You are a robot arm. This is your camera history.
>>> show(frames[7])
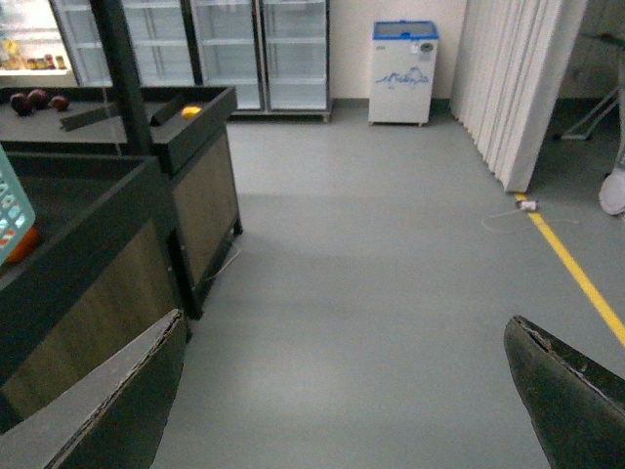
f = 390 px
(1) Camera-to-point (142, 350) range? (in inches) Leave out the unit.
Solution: 3.2
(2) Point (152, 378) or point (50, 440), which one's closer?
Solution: point (50, 440)
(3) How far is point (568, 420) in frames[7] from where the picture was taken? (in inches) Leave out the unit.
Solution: 3.1
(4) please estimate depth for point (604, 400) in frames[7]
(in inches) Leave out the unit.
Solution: 2.7
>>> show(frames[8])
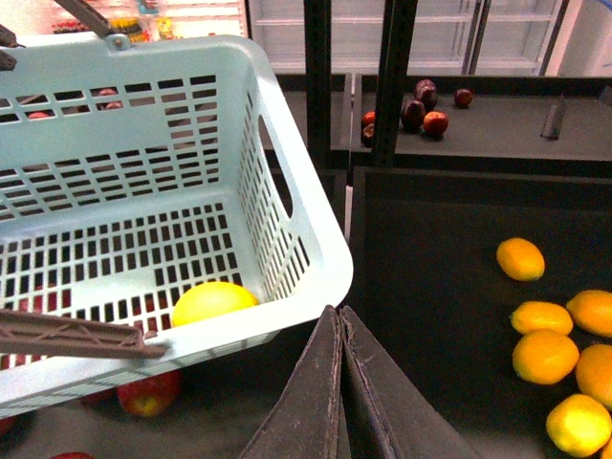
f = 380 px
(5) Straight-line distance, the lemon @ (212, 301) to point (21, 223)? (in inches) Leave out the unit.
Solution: 10.3
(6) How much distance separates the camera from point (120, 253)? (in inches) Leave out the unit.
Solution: 17.1
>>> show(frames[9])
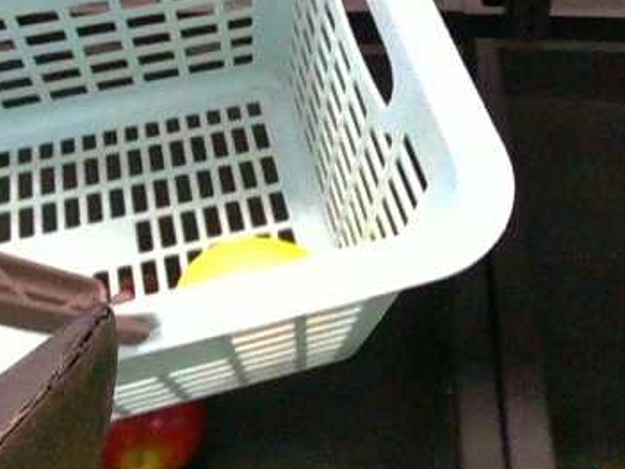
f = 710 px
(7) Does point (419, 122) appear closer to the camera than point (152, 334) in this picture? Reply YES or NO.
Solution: NO
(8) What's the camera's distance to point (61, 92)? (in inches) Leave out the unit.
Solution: 18.2
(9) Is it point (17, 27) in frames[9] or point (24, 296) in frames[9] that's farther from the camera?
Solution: point (17, 27) in frames[9]
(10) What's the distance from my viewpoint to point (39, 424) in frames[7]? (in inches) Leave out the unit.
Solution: 2.5
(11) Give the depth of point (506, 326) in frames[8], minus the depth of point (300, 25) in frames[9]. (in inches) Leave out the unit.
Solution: 6.8
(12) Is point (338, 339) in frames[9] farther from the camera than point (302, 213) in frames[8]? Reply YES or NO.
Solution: YES
